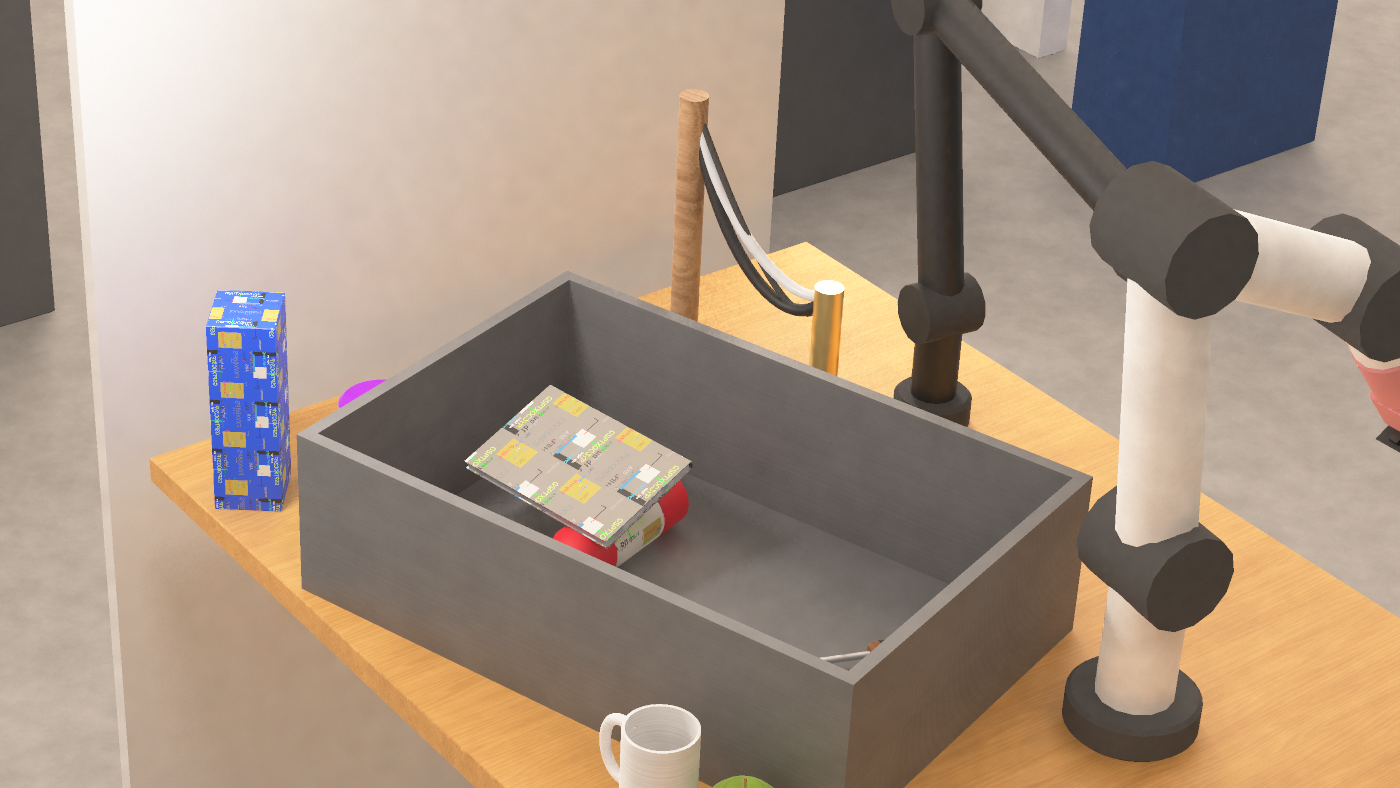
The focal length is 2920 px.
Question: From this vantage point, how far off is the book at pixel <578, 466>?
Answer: That's 2.8 m.

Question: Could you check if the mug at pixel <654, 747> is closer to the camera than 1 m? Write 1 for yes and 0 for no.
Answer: 0

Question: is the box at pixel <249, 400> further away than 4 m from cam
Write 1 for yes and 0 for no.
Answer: 0

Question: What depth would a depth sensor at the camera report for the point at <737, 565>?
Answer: The depth is 2.8 m.

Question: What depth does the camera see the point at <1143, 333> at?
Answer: Depth: 2.4 m.

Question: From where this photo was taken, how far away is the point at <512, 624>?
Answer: Close to 2.6 m.

